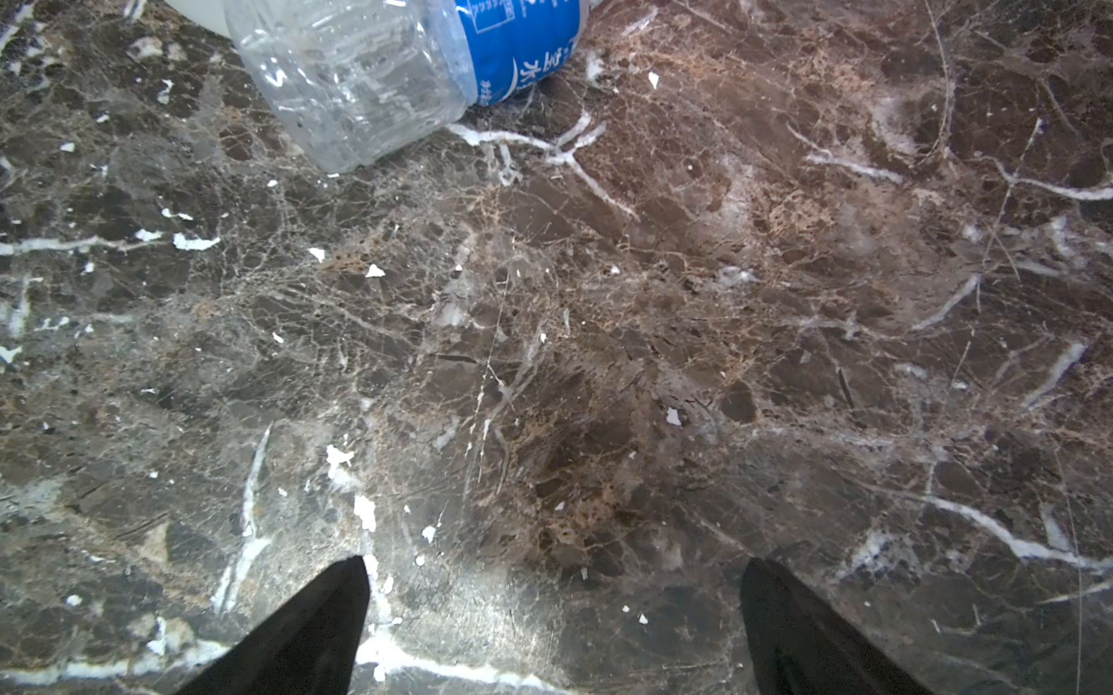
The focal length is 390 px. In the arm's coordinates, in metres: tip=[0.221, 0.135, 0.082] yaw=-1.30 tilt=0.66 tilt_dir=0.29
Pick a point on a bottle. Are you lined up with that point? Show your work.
Bottle: at (368, 73)
Spot straight below the gripper: (550, 520)
Offset right in the image: about -0.063 m
Offset up in the image: about 0.151 m
Image right, in the arm's axes = (cos(yaw), sin(yaw)) = (cos(-1.30), sin(-1.30)) = (0.267, -0.964)
Image up, in the arm's axes = (-sin(yaw), cos(yaw)) = (0.964, 0.267)
Move = offset right * image right + offset up * image up = -0.063 * (0.267, -0.964) + 0.151 * (0.964, 0.267) = (0.129, 0.101) m
Target = tip + move = (0.221, 0.135) + (0.129, 0.101) = (0.350, 0.236) m
Distance to move = sqrt(0.129^2 + 0.101^2) = 0.164 m
Lined up (within 0.02 m)? 0.164 >= 0.02, so no
